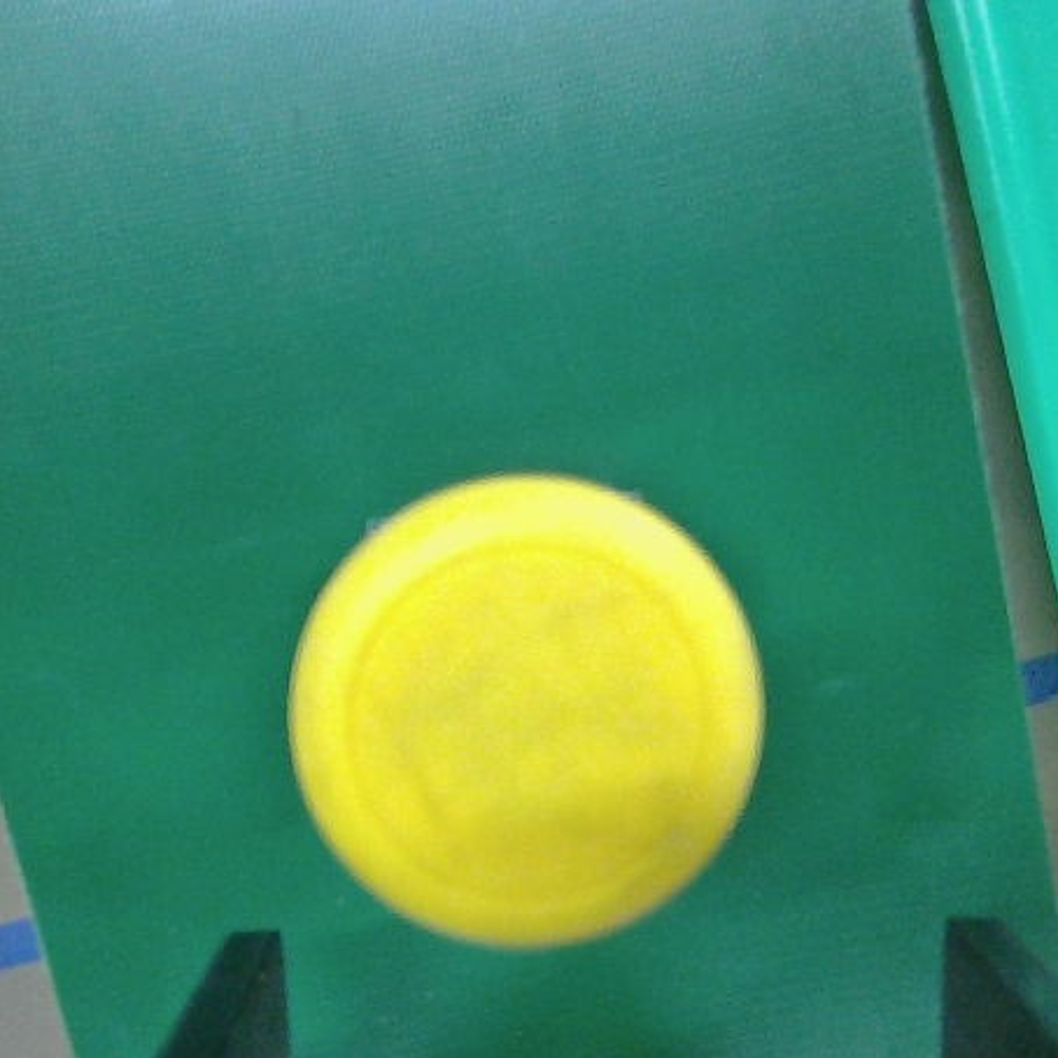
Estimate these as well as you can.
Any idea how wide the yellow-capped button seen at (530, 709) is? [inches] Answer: around 2.5 inches
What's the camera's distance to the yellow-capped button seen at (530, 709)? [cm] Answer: around 14.2 centimeters
